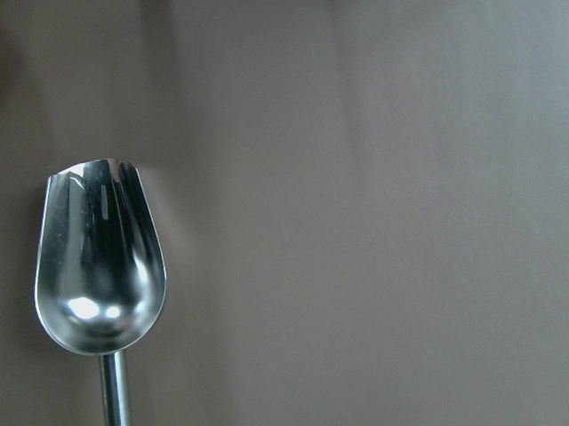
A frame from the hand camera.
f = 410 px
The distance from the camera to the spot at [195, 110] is 33.0cm.
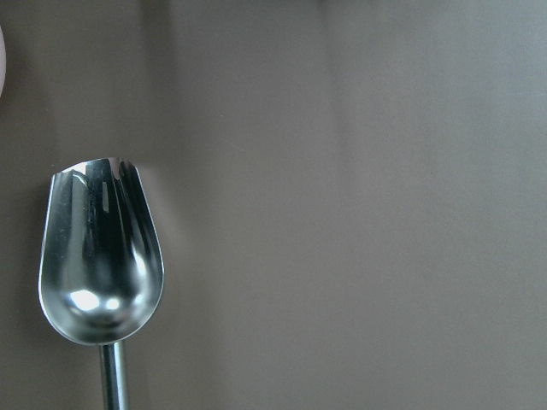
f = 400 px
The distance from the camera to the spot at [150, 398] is 34.7cm.
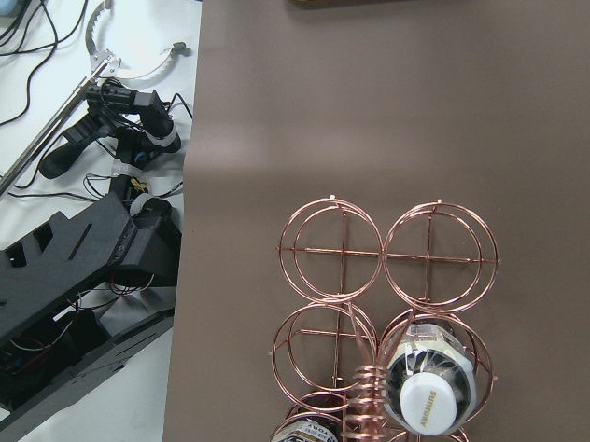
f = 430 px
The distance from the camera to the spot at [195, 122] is 52.0cm.
